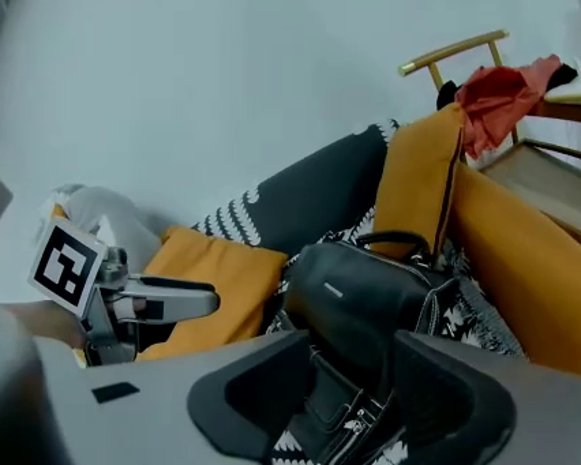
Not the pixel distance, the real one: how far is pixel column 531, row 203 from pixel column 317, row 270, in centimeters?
48.1 cm or so.
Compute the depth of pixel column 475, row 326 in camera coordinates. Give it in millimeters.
I'd estimate 222 mm.
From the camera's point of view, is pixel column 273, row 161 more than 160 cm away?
no
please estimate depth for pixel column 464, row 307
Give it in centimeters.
Close to 25.2 cm.
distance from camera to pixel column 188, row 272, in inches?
Maybe 21.8 in.
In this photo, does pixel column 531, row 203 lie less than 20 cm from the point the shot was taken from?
no
